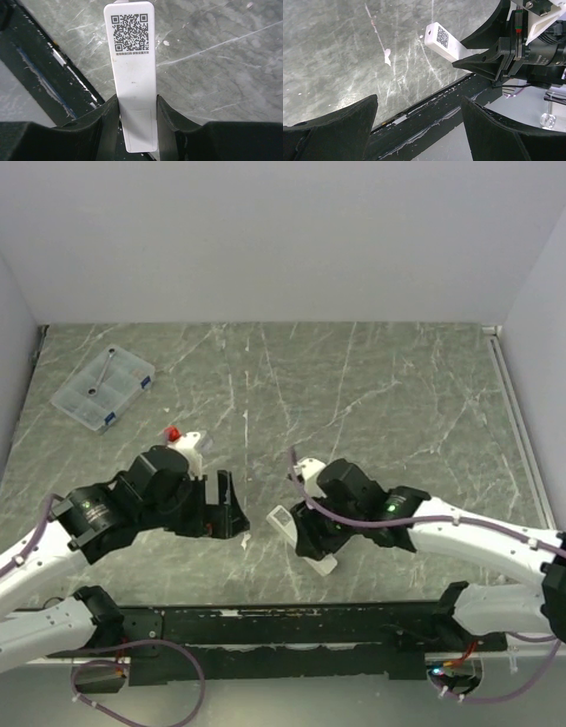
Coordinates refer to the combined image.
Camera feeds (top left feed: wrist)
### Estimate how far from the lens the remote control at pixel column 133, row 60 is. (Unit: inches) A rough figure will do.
4 inches

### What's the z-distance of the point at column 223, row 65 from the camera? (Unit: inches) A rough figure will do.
7 inches

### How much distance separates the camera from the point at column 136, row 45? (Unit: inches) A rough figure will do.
4 inches

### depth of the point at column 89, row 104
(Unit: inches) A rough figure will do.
10 inches

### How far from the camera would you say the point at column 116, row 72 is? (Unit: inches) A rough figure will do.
5 inches

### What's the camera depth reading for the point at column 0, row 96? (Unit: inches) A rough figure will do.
13 inches

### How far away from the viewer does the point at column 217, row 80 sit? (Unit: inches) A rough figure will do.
7 inches

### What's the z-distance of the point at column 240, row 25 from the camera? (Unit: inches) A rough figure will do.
6 inches

